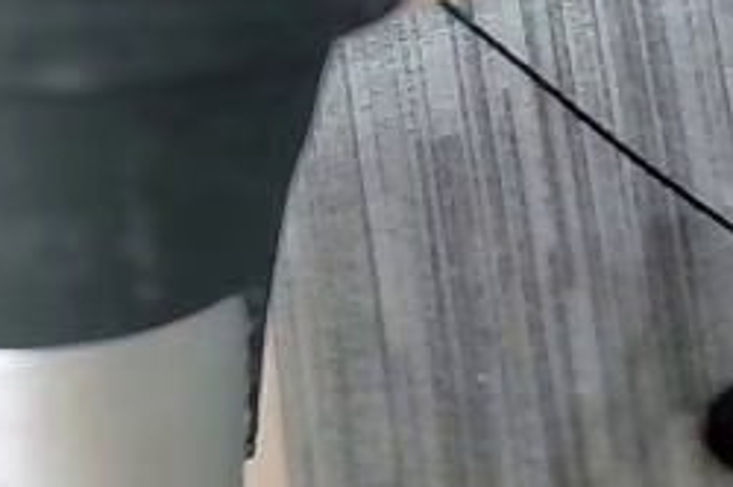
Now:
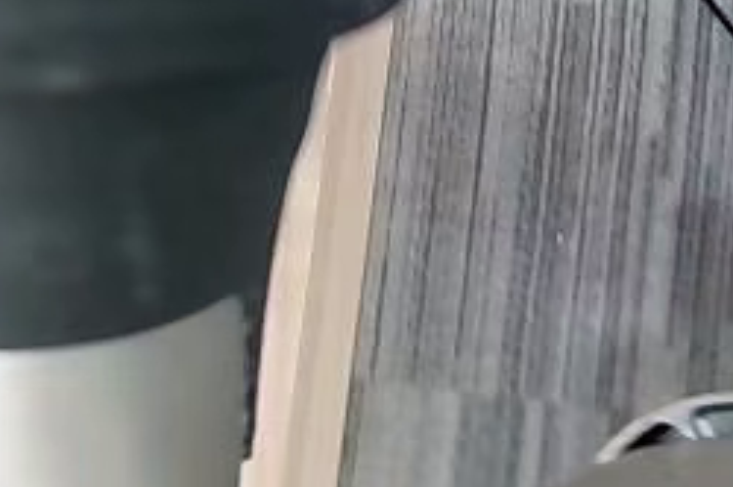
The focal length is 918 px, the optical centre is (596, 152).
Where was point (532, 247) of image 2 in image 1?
[455, 394]
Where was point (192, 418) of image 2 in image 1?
on the gripper
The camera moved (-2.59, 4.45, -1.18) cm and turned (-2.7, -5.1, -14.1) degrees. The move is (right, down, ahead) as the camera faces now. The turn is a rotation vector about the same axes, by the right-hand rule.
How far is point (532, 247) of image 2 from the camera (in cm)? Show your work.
In image 1: (455, 394)
Lens distortion: small
With the camera's turn undone = (455, 394) rotated by (2.7, 5.1, 14.1) degrees = (490, 315)
Shift in y = 315 − 247 = 68 px
Pixels from centre = 315 − 152 = 163 px
Depth = (focal length × move down − pixels from centre × move ahead) ÷ shift = (918 × 4.45 − 163 × (-1.18)) ÷ 68 = (4085.1 − (-192.34)) ÷ 68 = 4277.44 ÷ 68 = 62.9 cm
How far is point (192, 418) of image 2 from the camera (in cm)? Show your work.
In image 1: it moves with the camera, so can't triangulate
Depth by eye ≈ 6.5 cm
